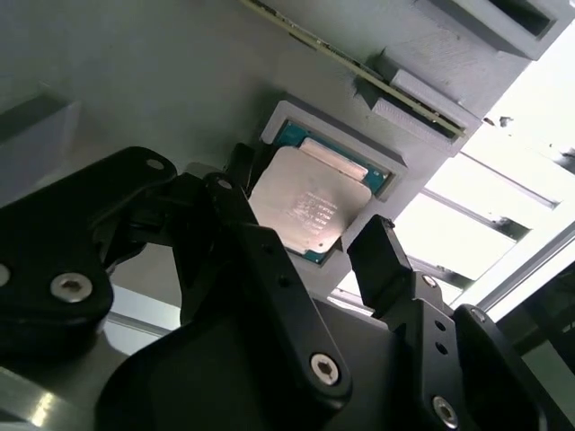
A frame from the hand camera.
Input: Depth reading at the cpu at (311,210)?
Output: 14.7 cm
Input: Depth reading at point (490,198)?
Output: 16.9 cm
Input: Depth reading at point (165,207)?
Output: 9.7 cm
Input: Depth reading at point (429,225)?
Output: 17.6 cm
